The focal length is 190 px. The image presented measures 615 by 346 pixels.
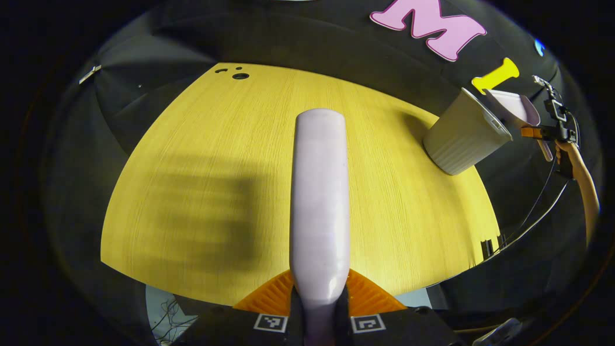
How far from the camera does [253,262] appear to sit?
227mm

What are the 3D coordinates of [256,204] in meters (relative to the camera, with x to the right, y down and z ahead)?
(-0.079, 0.055, 0.277)

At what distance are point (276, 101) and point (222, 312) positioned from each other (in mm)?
460

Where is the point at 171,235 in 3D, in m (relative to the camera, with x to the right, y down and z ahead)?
(-0.213, 0.103, 0.217)

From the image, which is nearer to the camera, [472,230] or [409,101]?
[472,230]

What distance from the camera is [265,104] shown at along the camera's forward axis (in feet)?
1.356

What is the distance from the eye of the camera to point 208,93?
1.345 ft

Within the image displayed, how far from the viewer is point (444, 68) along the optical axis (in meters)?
0.398

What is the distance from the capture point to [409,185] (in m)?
0.368

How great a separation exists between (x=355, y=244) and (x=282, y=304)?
21.8 cm

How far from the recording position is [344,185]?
4.63 inches

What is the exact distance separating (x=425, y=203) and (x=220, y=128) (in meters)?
0.476

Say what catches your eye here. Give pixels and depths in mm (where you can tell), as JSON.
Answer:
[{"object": "forearm", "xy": [583, 187]}, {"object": "pale lilac broom", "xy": [319, 204], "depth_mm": 110}, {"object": "dustpan", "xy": [513, 106]}, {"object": "yellow table", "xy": [207, 146], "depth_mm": 318}, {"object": "white ribbed garbage bin", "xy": [464, 137], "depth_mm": 333}]

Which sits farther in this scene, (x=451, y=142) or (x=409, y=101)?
(x=409, y=101)

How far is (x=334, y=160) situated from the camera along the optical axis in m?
0.121

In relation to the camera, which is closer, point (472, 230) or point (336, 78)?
point (472, 230)

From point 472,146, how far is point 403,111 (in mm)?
289

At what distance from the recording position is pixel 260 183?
0.299 meters
